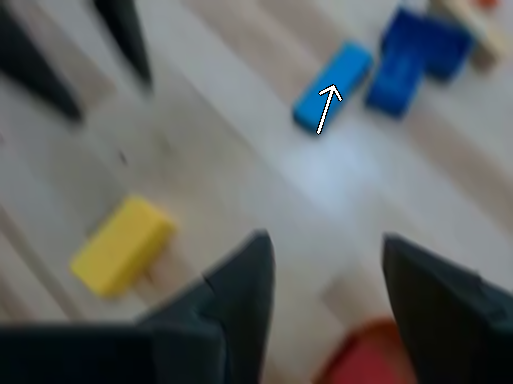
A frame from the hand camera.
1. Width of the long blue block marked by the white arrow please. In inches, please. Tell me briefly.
Something like 1.1 inches.
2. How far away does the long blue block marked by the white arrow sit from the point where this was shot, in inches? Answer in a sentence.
The long blue block marked by the white arrow sits about 10.7 inches away.
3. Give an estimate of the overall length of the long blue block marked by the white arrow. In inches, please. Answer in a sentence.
I'd put the long blue block marked by the white arrow at 3.1 inches.
